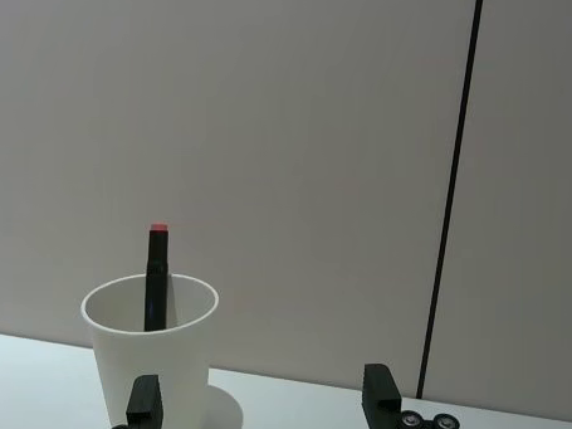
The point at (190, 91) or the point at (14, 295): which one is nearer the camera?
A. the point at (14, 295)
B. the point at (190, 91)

B.

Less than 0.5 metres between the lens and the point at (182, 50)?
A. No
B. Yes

B.

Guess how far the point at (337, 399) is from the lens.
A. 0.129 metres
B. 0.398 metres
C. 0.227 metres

B.

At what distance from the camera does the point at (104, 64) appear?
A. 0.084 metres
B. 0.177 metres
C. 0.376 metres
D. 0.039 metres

C.

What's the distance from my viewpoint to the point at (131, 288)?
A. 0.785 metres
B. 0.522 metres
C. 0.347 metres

C.

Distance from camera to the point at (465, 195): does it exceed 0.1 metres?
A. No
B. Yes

B.

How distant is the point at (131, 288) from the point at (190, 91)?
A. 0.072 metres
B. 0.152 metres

B.

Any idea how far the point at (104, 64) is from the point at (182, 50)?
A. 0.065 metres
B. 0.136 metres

A.

